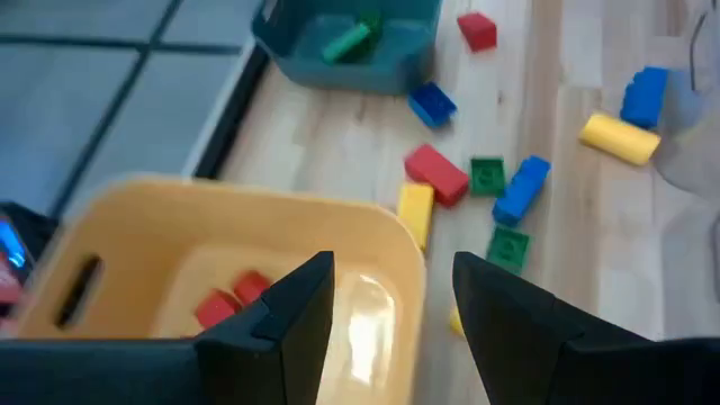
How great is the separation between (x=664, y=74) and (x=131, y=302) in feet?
1.781

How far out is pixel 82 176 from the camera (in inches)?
66.65

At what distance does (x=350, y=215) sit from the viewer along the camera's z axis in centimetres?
28.1

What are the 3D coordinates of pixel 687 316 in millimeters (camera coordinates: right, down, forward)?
(266, 91, 295)

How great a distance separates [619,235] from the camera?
1.081 ft

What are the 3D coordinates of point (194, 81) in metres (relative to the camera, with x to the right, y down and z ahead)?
(-0.854, -0.625, 1.828)

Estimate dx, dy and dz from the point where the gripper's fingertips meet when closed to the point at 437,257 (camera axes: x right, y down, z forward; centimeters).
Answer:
(6.1, 3.1, 24.1)

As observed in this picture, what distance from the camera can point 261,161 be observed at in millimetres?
432

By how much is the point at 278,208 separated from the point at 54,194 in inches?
76.80

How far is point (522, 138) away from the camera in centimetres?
38.5

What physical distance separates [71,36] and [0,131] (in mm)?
698

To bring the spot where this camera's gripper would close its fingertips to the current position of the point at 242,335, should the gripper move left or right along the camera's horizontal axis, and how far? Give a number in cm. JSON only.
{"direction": "left", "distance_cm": 3.0}

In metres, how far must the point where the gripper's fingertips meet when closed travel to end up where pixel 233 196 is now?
0.208

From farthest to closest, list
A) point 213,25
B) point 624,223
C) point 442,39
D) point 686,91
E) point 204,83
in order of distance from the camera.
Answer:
point 213,25, point 204,83, point 442,39, point 686,91, point 624,223

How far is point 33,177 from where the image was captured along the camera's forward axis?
1.748 m

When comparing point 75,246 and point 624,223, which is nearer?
point 75,246

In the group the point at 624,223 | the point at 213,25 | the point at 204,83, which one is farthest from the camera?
the point at 213,25

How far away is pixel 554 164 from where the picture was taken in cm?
36.7

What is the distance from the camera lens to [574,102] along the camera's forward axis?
0.391 metres

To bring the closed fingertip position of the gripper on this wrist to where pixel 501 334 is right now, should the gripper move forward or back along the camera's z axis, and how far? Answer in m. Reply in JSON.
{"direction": "back", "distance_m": 0.032}

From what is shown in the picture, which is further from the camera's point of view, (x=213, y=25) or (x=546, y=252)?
(x=213, y=25)

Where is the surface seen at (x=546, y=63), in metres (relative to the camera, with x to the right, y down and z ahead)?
(0.211, -0.164, 0.418)

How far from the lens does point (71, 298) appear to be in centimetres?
27.9

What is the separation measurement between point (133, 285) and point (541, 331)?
0.357 meters

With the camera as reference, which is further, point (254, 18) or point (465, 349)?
point (254, 18)

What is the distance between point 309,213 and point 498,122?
0.240 m

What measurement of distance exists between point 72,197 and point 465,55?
1898 millimetres
